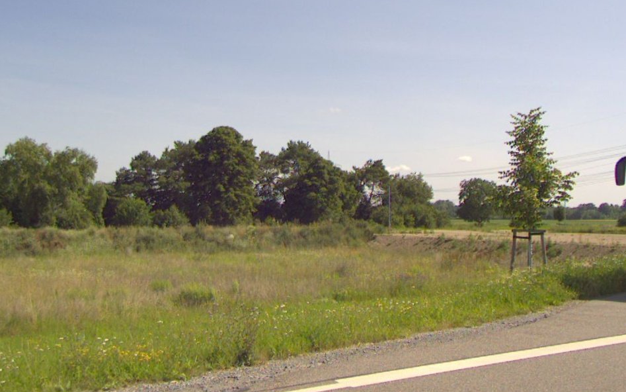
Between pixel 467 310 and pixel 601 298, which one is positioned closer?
pixel 467 310

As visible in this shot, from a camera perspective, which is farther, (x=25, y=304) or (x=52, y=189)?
(x=52, y=189)

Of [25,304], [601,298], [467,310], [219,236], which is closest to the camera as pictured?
[467,310]

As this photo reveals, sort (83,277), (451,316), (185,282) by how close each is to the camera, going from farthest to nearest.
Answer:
(83,277) → (185,282) → (451,316)

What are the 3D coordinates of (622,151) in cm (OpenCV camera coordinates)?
(599, -82, 1357)

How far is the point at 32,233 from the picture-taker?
47.8 metres

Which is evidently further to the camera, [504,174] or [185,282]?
[185,282]

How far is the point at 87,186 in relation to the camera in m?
75.2

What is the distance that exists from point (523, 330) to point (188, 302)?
17.9 m

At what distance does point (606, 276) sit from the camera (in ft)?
44.8

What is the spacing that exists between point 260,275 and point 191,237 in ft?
76.1

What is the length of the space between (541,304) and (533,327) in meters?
2.86

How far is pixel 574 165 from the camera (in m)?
16.3

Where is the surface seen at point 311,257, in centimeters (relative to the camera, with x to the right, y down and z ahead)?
(-19, 410, 4507)

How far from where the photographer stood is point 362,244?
188ft

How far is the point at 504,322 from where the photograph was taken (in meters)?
8.37

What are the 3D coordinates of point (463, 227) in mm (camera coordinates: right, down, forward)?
(15163, 3161, 69345)

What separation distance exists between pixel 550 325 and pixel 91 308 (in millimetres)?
17476

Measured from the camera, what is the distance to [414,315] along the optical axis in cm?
900

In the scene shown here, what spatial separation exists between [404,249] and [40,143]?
1656 inches

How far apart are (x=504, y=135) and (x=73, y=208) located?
55826 mm

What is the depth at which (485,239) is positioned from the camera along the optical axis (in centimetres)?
5569

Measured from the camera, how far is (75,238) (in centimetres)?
4894
